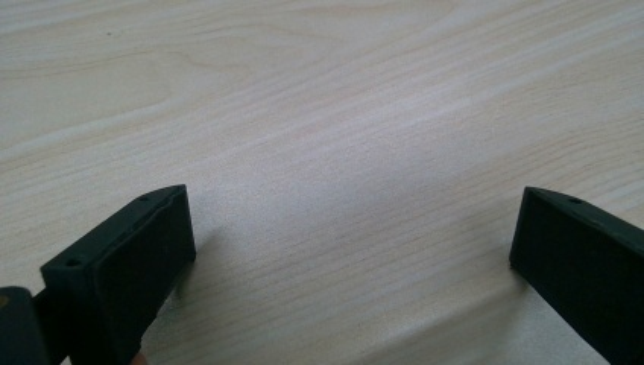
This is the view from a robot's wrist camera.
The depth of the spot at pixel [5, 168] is 4.4 inches.
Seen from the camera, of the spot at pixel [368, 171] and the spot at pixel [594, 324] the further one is the spot at pixel [368, 171].
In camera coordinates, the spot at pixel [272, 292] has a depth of 3.7 inches.
